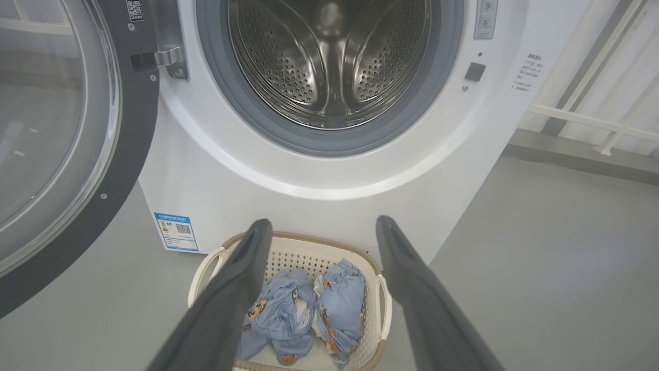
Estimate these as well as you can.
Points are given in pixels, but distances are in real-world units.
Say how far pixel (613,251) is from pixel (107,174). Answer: My estimate is 123.8 cm.
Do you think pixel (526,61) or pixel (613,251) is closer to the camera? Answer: Pixel (526,61) is nearer.
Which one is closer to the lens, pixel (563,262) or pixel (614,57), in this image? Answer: I'd say pixel (563,262).
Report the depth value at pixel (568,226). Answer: Its depth is about 84.7 cm.
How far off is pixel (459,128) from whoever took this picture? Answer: Depth: 38.1 cm.
